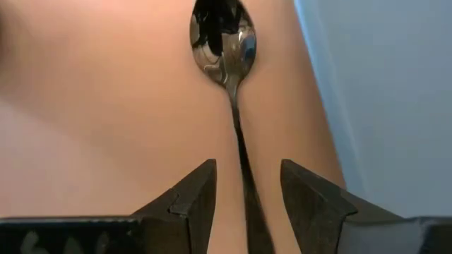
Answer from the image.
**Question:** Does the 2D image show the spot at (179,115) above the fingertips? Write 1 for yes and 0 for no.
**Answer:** 1

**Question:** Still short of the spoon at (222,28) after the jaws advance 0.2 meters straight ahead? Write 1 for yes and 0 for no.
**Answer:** 0

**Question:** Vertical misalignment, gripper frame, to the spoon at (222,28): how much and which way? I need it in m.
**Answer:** Up: 0.068 meters

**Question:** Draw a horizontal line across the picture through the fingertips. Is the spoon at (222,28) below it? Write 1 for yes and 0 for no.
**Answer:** 0

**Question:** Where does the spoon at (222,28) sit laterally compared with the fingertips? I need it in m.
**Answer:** Left: 0.015 meters

